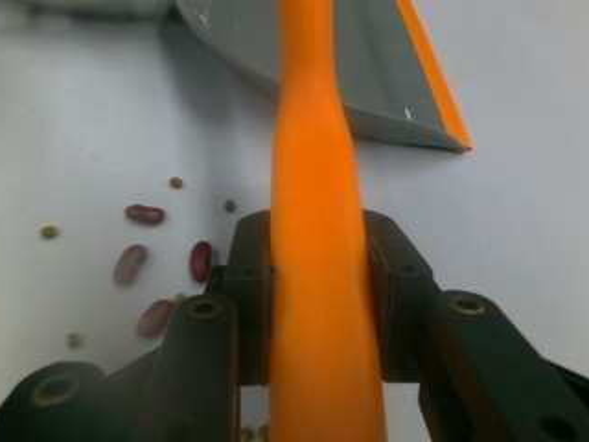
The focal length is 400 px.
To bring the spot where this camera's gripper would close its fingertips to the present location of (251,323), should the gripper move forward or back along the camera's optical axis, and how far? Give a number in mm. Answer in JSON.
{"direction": "back", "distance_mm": 37}

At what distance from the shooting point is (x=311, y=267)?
8.1 cm

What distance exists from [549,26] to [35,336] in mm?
347

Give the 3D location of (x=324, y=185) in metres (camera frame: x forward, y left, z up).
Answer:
(0.082, -0.006, 0.007)

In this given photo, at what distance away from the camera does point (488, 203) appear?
192mm

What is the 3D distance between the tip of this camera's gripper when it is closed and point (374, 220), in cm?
2.3

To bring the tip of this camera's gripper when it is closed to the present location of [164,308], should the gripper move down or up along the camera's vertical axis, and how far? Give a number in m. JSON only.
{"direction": "down", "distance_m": 0.023}

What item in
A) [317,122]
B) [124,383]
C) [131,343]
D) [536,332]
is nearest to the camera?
[124,383]

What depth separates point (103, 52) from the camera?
197mm

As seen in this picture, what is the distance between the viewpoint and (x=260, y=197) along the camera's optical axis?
0.560ft

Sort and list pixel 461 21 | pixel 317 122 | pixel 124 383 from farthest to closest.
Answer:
pixel 461 21
pixel 317 122
pixel 124 383

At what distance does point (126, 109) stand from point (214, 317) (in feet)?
0.486

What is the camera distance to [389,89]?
21.4cm

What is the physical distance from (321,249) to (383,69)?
17.2 centimetres

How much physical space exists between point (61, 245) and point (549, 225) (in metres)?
0.212

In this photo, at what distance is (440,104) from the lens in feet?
0.715

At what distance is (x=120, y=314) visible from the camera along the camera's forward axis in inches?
5.41

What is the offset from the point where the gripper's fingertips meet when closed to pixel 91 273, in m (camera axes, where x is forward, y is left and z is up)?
(0.030, 0.078, -0.011)

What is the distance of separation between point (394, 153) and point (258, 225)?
12.1cm

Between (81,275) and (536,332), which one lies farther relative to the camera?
(536,332)

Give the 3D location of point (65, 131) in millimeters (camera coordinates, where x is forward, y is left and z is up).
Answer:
(170, 101, 39)

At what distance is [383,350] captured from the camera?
79 mm

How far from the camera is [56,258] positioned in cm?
14.3

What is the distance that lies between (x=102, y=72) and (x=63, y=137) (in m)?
0.042

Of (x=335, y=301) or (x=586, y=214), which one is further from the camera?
(x=586, y=214)

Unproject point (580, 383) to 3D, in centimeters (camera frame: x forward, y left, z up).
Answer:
(6.5, -4.5, -2.6)

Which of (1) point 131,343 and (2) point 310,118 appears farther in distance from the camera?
(1) point 131,343
